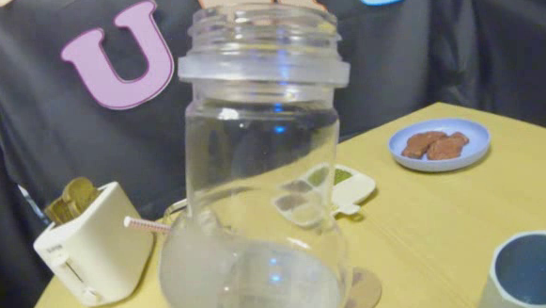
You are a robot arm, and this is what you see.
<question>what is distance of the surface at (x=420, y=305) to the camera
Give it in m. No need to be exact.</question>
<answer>Maybe 0.25 meters.</answer>
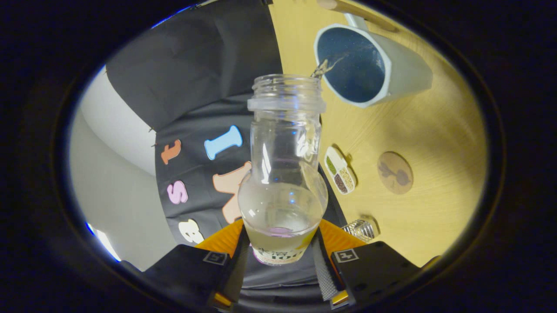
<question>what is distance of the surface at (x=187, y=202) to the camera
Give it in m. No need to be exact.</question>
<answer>Maybe 0.86 meters.</answer>
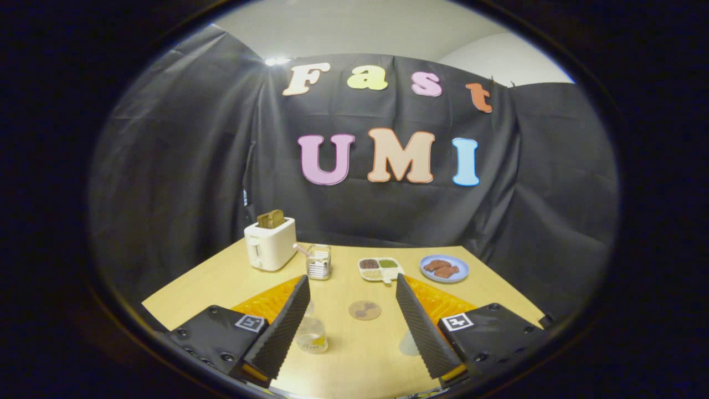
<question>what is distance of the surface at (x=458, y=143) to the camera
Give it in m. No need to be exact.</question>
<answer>Maybe 0.86 meters.</answer>
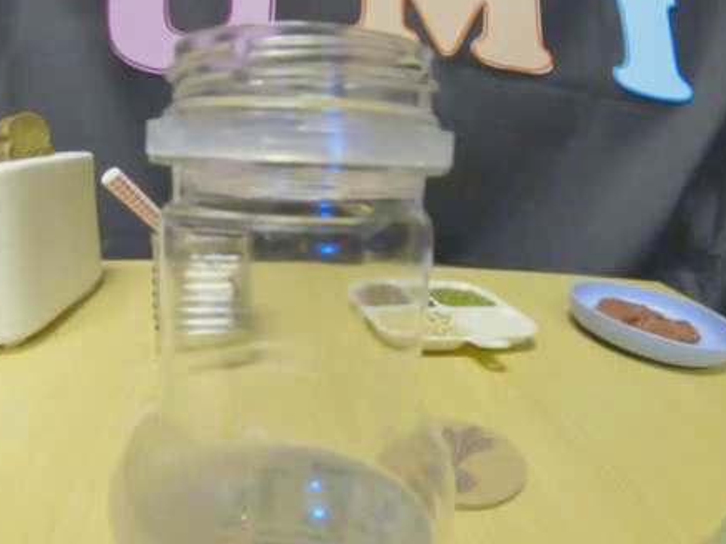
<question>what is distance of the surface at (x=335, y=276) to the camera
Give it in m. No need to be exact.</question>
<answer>Maybe 0.07 meters.</answer>
